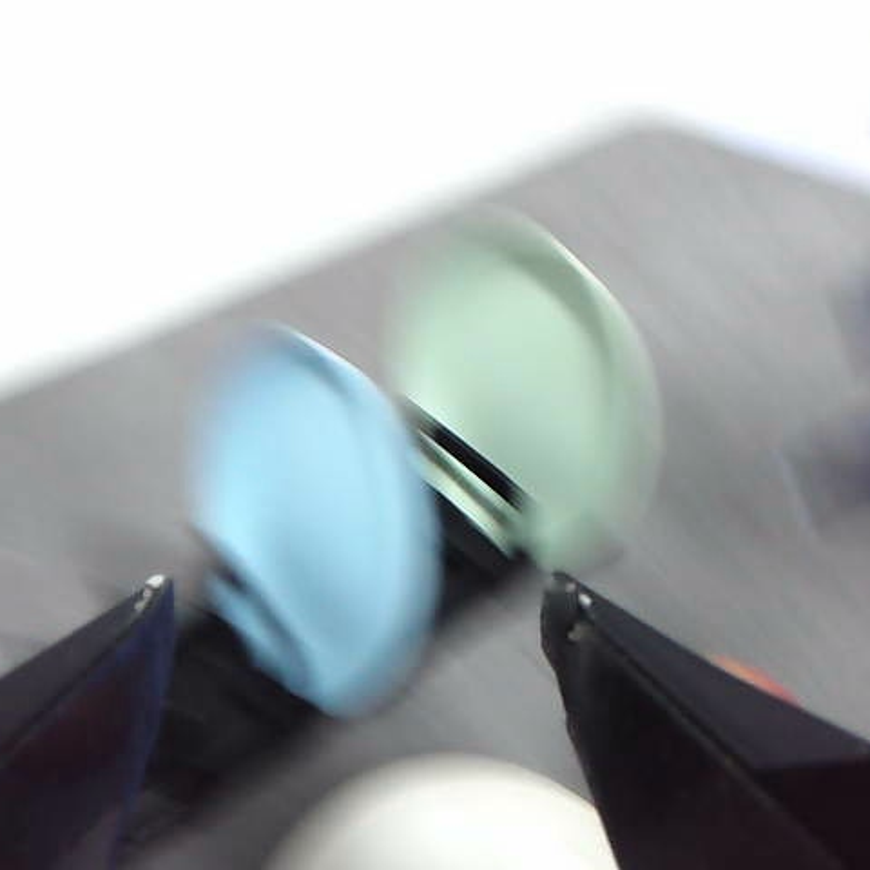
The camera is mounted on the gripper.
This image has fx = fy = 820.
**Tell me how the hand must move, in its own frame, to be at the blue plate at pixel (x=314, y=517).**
1.2 inches left, then 6.1 inches down, then 13.6 inches forward

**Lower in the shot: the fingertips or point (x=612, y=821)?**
Point (x=612, y=821)

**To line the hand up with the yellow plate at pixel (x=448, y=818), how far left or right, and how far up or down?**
1.8 inches right, then 10.4 inches down

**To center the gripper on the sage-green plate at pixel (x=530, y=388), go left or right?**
Right

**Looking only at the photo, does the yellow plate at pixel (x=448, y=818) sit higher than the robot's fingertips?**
No

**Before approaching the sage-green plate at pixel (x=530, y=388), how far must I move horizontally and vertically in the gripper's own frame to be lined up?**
4.4 inches right, then 3.5 inches down

